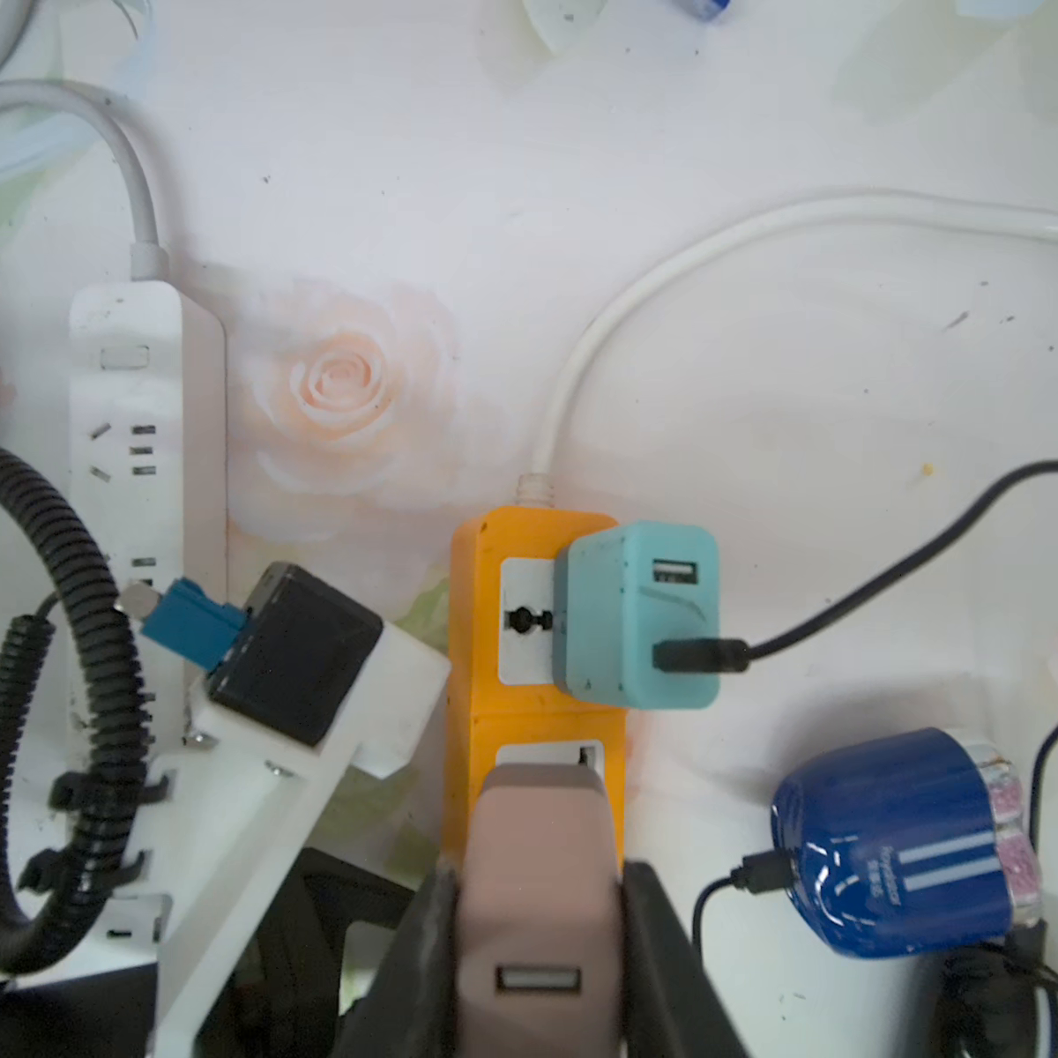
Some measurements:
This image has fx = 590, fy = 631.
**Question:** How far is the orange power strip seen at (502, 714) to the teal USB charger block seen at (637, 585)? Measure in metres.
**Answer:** Close to 0.05 metres.

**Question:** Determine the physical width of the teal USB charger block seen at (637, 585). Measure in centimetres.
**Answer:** Maybe 4 centimetres.

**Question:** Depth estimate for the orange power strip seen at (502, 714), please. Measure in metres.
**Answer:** Roughly 0.16 metres from the viewpoint.

